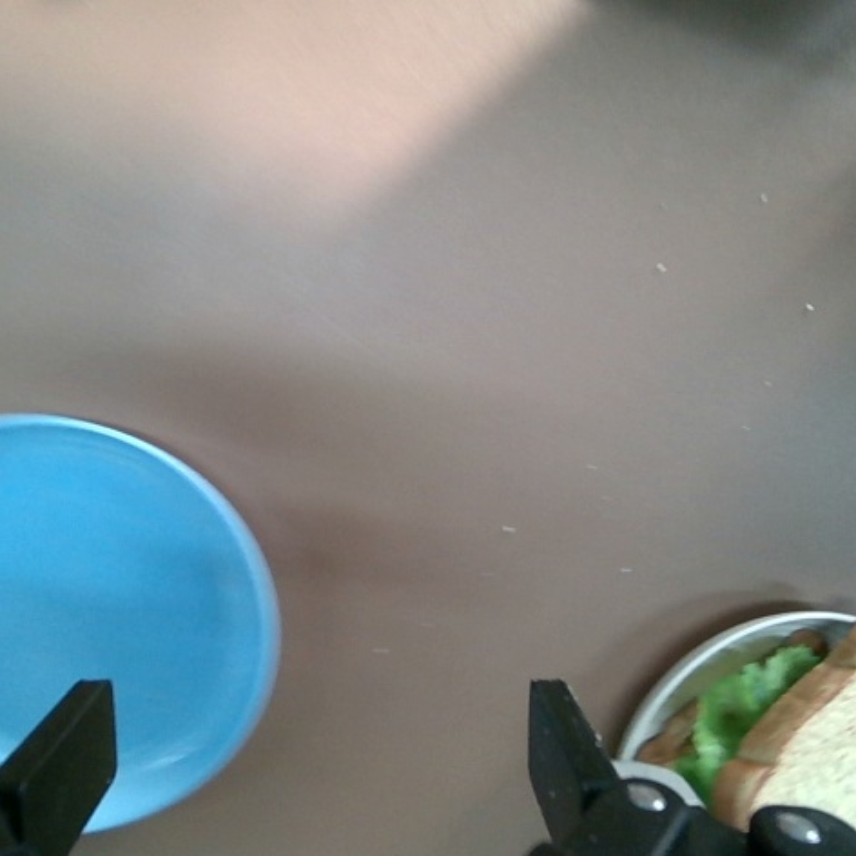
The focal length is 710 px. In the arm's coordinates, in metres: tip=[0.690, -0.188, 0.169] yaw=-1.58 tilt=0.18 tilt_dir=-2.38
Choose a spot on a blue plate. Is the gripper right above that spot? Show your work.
Blue plate: pixel (13, 557)
Going straight down, the gripper lands at: (301, 480)
Gap right in the picture ≈ -0.133 m
Gap up in the picture ≈ -0.026 m
Picture right, in the arm's axes = (cos(yaw), sin(yaw)) = (cos(-1.58), sin(-1.58)) = (-0.009, -1.000)
Picture up, in the arm's axes = (-sin(yaw), cos(yaw)) = (1.000, -0.009)
Move = gap right × picture right + gap up × picture up = -0.133 × (-0.009, -1.000) + (-0.026) × (1.000, -0.009) = (-0.025, 0.133) m
Target = tip + move = (0.690, -0.188) + (-0.025, 0.133) = (0.665, -0.055) m
Distance to move = √((-0.025)² + 0.133²) = 0.135 m
Lined up (within 0.02 m)? 0.135 ≥ 0.02, so no
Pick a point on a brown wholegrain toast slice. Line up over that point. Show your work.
Brown wholegrain toast slice: pixel (847, 746)
Going straight down, the gripper lands at: (301, 480)
Gap right in the picture ≈ 0.264 m
Gap up in the picture ≈ -0.139 m
Picture right, in the arm's axes = (cos(yaw), sin(yaw)) = (cos(-1.58), sin(-1.58)) = (-0.009, -1.000)
Picture up, in the arm's axes = (-sin(yaw), cos(yaw)) = (1.000, -0.009)
Move = gap right × picture right + gap up × picture up = 0.264 × (-0.009, -1.000) + (-0.139) × (1.000, -0.009) = (-0.141, -0.263) m
Target = tip + move = (0.690, -0.188) + (-0.141, -0.263) = (0.549, -0.451) m
Distance to move = √((-0.141)² + (-0.263)²) = 0.298 m
Lined up before the move (within 0.02 m)? 0.298 ≥ 0.02, so no
